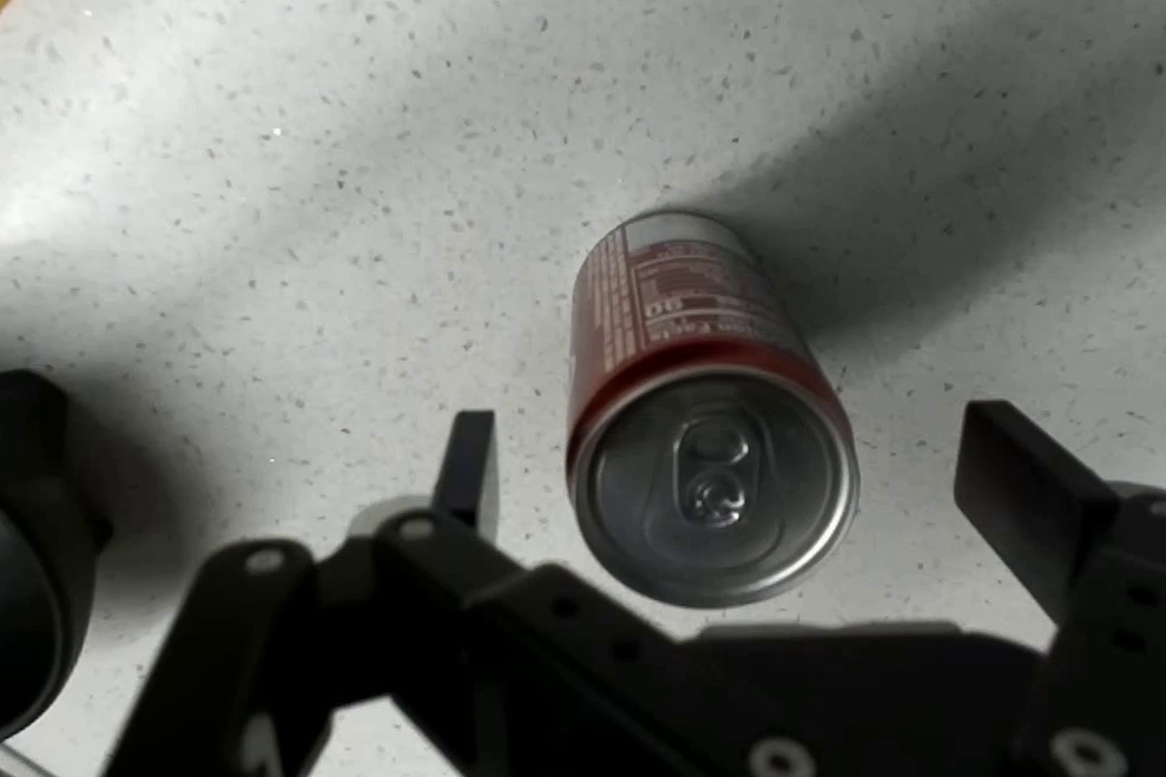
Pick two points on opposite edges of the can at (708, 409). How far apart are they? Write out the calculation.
Real size ≈ 5.0 cm
Edge pixels: (570, 409), (843, 409)
Size in the image = 843 − 570 = 273 px
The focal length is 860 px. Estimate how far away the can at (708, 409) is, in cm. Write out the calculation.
Distance = focal length × real size / size in the image = 860 × 5.0 / 273 = 15.8 cm
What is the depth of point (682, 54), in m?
0.222
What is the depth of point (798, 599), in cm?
29.5
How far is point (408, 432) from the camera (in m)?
0.270
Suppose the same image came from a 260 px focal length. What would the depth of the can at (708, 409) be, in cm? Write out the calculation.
Distance = focal length × real size / size in the image = 260 × 5.0 / 273 = 4.8 cm
